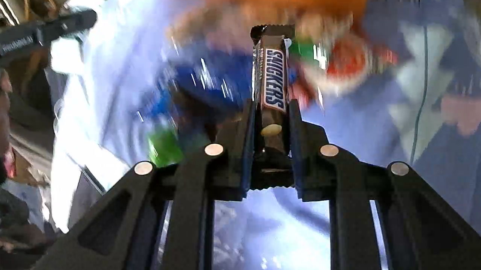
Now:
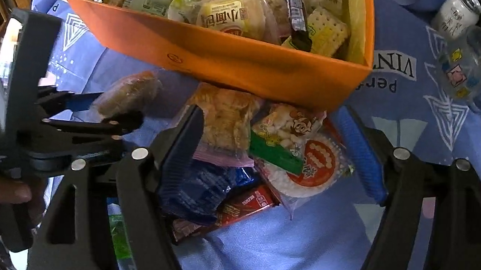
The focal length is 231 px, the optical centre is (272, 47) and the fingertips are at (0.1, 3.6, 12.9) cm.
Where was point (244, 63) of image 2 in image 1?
out of view
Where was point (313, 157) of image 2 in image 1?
[344, 54]
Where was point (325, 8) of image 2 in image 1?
out of view
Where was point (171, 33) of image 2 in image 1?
out of view
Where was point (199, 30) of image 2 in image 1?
out of view
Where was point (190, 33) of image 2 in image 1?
out of view
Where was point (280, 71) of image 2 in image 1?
out of view
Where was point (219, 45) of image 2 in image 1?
out of view
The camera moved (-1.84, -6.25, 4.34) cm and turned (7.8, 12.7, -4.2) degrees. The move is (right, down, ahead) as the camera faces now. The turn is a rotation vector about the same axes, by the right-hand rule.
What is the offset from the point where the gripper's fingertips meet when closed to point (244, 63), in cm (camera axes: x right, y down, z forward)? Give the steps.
In image 1: out of view, so can't triangulate
Depth by eye ≈ 18.9 cm
Right of the camera = (x - centre x) × depth / focal length = (244 - 272) × 18.9 / 231 = -2.3 cm
Down from the camera = (y - centre y) × depth / focal length = (63 - 47) × 18.9 / 231 = 1.3 cm
Offset = (right, down, depth) - fingertips = (-2.3, 1.3, 18.9) - (0.1, 3.6, 12.9) = (-2.4, -2.3, 6.0) cm
Between the fingers? no
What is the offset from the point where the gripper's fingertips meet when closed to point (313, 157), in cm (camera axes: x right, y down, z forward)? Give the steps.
In image 1: (344, 54)
Lens distortion: too large to triangulate
Depth by eye ≈ 20.4 cm
Right of the camera ≈ 4.0 cm
Down from the camera ≈ 10.8 cm
Offset = (right, down, depth) - fingertips = (4.0, 10.8, 20.4) - (0.1, 3.6, 12.9) = (3.9, 7.2, 7.5) cm
Between the fingers? no
